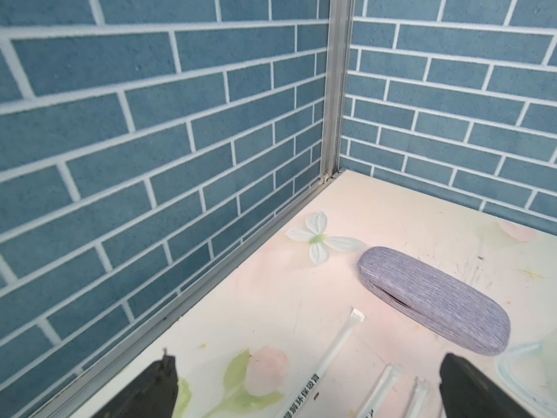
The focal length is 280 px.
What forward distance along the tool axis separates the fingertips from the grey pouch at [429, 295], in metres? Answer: 0.160 meters
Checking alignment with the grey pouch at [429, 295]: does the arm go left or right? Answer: right
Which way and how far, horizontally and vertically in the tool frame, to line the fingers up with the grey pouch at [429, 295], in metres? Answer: right 0.128 meters, then down 0.127 meters
